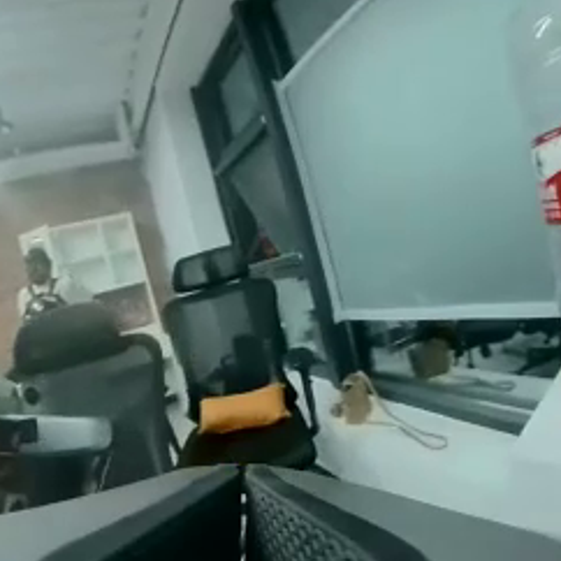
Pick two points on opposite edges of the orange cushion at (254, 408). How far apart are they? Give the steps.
Actual size ≈ 34.4 cm
Edges: (200, 419), (284, 402)
Size in pixels = √((284 − 200)² + (419 − 402)²) = 86 px
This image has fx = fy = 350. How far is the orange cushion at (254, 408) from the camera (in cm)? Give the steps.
Distance from the camera = focal length × actual size ÷ size in pixels = 350 × 34.4 ÷ 86 = 140.0 cm
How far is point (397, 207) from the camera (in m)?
1.278
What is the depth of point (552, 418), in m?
0.342
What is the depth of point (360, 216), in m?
1.459
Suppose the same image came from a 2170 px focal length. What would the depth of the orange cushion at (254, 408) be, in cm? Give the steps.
Distance from the camera = focal length × actual size ÷ size in pixels = 2170 × 34.4 ÷ 86 = 868.0 cm
